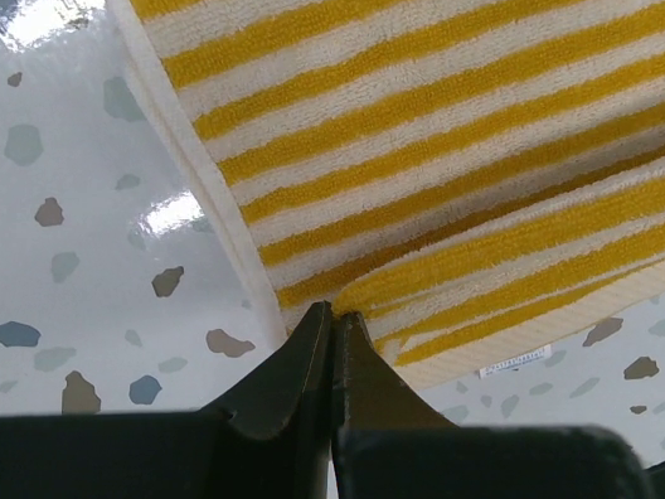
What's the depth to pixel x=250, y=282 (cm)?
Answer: About 18 centimetres
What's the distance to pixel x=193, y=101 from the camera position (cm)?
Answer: About 15 centimetres
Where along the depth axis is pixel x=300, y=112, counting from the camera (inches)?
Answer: About 6 inches
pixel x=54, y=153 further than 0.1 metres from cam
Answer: Yep
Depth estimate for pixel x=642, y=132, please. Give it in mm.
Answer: About 168 millimetres
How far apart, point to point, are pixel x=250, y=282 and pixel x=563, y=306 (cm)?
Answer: About 13 centimetres
